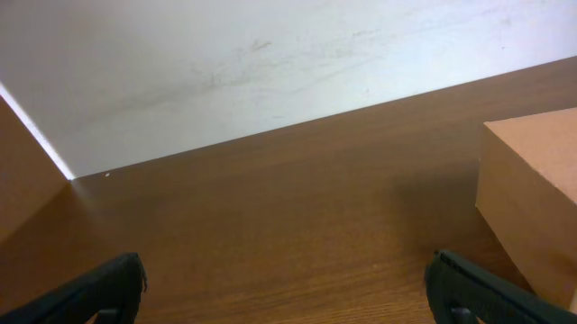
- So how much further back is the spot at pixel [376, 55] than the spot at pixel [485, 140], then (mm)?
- 296 millimeters
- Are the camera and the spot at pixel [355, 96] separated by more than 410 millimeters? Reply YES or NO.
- YES
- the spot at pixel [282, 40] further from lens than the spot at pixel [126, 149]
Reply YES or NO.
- NO
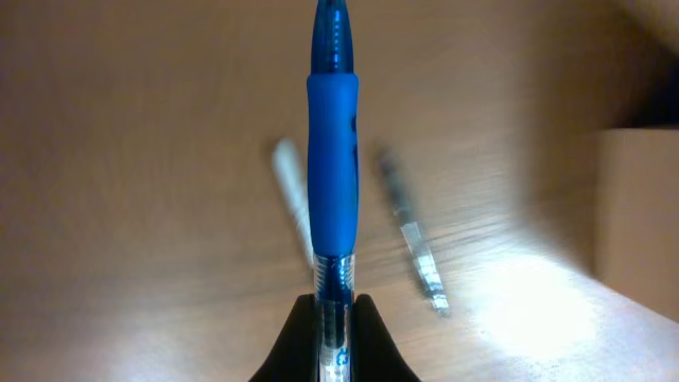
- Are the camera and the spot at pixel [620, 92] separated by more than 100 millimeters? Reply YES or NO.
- YES
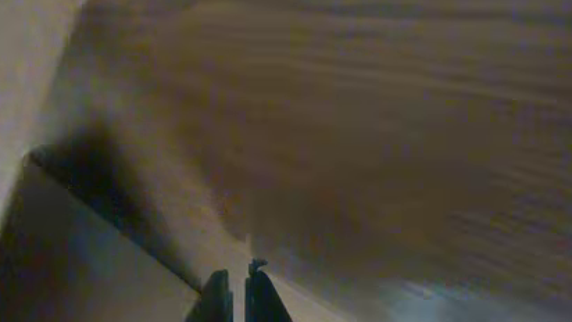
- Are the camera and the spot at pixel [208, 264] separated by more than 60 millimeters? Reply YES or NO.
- YES
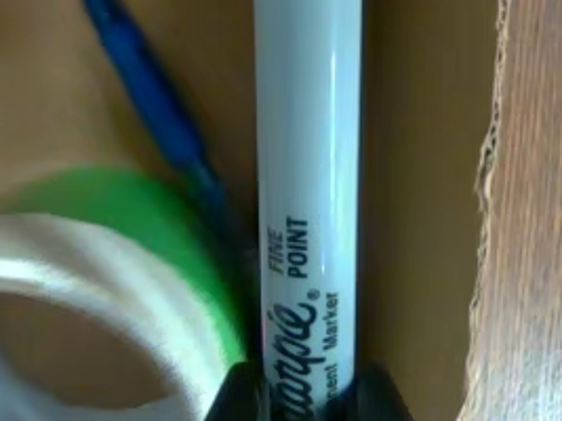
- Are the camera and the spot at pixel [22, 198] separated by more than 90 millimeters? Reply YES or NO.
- YES
